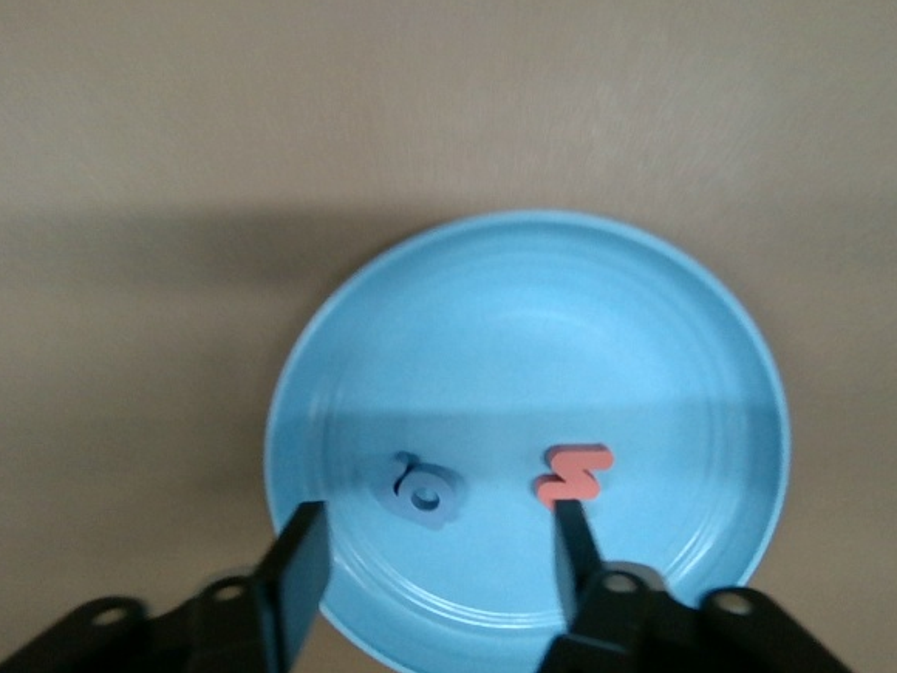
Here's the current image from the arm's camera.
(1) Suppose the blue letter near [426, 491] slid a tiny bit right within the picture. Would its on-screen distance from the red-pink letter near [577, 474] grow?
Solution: No
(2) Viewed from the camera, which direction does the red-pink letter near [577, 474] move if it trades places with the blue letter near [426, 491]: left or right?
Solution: Left
